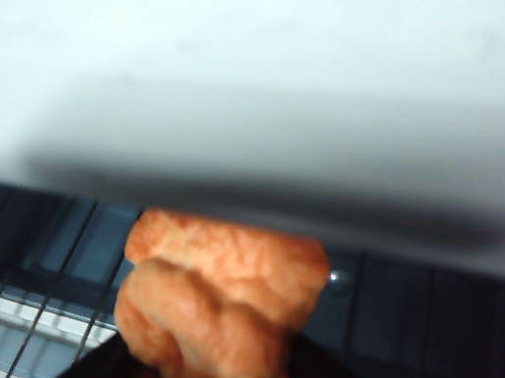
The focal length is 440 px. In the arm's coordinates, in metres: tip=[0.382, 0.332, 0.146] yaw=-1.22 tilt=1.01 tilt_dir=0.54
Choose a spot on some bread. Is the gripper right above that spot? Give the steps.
Bread: at (221, 295)
Spot straight below the gripper: (207, 339)
Gap right in the image ≈ 0.012 m
Gap up in the image ≈ -0.003 m
Image right, in the arm's axes = (cos(yaw), sin(yaw)) = (cos(-1.22), sin(-1.22)) = (0.344, -0.939)
Image up, in the arm's axes = (-sin(yaw), cos(yaw)) = (0.939, 0.344)
Move = gap right · image right + gap up · image up = 0.012 · (0.344, -0.939) + (-0.003) · (0.939, 0.344) = (0.001, -0.012) m
New position = tip + move = (0.382, 0.332) + (0.001, -0.012) = (0.383, 0.320) m
Distance to move = √(0.001² + (-0.012)²) = 0.012 m
Lined up (within 0.02 m)? 0.012 < 0.02, so yes
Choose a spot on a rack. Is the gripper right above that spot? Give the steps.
Rack: at (1, 324)
Spot straight below the gripper: (207, 339)
Gap right in the image ≈ -0.124 m
Gap up in the image ≈ 0.043 m
Image right, in the arm's axes = (cos(yaw), sin(yaw)) = (cos(-1.22), sin(-1.22)) = (0.344, -0.939)
Image up, in the arm's axes = (-sin(yaw), cos(yaw)) = (0.939, 0.344)
Move = gap right · image right + gap up · image up = -0.124 · (0.344, -0.939) + 0.043 · (0.939, 0.344) = (-0.002, 0.131) m
New position = tip + move = (0.382, 0.332) + (-0.002, 0.131) = (0.380, 0.463) m
Distance to move = √((-0.002)² + 0.131²) = 0.131 m
Lined up (within 0.02 m)? 0.131 ≥ 0.02, so no
